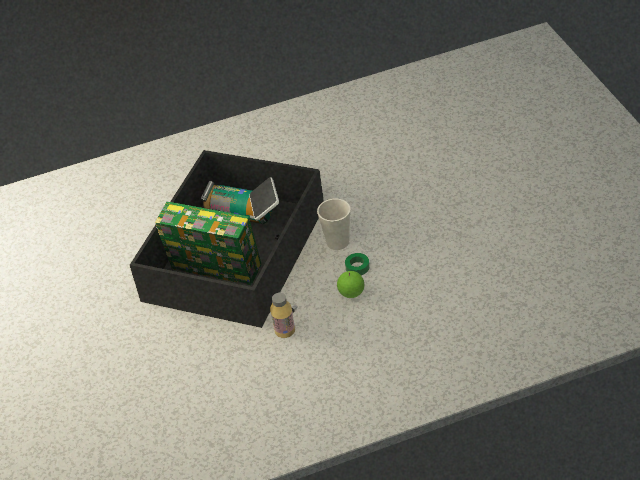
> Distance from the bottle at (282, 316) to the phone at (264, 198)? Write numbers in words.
thirty-three centimetres
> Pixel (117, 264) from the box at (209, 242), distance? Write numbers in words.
twenty-nine centimetres
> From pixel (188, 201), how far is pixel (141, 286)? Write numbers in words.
twenty-seven centimetres
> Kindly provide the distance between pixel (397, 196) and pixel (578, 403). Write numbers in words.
ninety-three centimetres
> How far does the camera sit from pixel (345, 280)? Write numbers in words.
two hundred sixty-seven centimetres
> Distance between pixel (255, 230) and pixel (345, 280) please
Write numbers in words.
thirty-two centimetres
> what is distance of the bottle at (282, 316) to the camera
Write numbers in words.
two hundred fifty-nine centimetres
